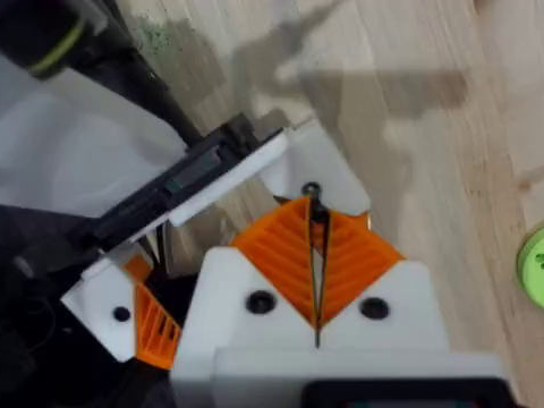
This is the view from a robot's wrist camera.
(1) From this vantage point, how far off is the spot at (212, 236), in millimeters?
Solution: 424 mm
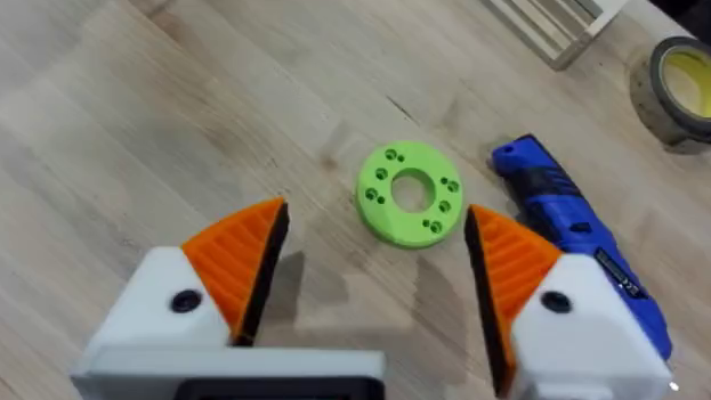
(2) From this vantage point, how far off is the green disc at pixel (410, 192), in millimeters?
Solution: 350 mm
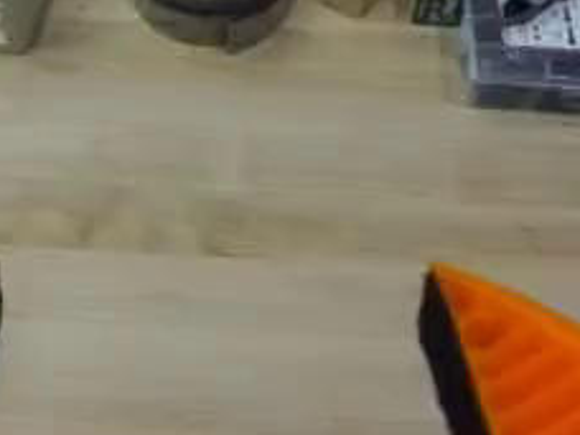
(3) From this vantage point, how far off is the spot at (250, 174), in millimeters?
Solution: 555 mm
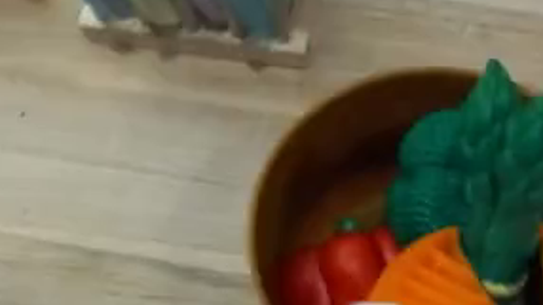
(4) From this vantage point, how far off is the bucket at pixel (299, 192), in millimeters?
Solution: 294 mm
